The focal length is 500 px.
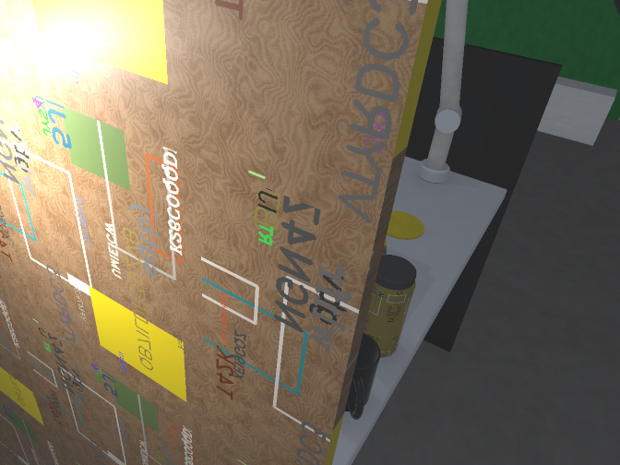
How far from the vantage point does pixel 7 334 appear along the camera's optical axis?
684 millimetres

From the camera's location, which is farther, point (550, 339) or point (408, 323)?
point (550, 339)

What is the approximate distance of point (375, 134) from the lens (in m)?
0.251

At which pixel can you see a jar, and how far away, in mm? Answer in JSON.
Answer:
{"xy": [390, 302], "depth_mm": 677}

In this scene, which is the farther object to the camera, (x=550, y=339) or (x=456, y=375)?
(x=550, y=339)

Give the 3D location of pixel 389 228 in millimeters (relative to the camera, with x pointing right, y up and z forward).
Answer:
(166, 9, 1038)

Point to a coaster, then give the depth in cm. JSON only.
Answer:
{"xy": [404, 226], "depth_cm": 105.0}

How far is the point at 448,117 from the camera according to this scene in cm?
114.0

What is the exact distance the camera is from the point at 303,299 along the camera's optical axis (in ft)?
1.096

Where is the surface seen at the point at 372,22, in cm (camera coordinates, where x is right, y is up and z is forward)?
(2.8, 9.5, 22.6)

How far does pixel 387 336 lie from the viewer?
2.347 feet

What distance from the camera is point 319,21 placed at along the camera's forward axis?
0.784 feet

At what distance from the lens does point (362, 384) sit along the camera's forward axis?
61.4cm

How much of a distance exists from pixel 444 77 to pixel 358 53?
0.953m

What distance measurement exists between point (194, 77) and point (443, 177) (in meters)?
1.011

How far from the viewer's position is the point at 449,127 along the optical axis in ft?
3.779

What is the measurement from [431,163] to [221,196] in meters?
0.972

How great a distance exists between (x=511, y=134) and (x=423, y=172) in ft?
0.763

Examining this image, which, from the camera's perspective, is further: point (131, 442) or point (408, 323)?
point (408, 323)
